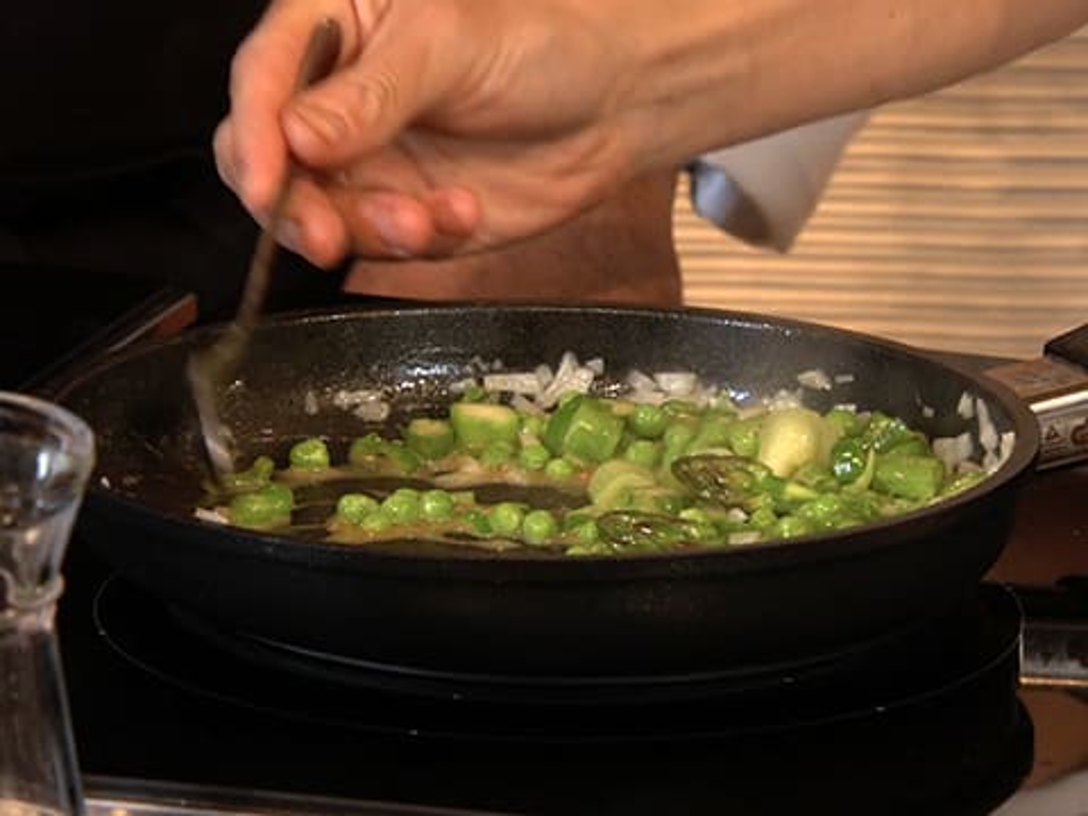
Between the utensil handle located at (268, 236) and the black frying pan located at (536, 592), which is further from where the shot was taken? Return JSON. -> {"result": "utensil handle"}
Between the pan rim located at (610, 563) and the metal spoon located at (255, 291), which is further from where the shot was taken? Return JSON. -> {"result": "metal spoon"}
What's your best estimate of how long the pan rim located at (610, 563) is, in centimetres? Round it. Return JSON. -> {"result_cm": 26}
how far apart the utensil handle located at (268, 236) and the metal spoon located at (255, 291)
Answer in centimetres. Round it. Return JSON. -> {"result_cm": 2}
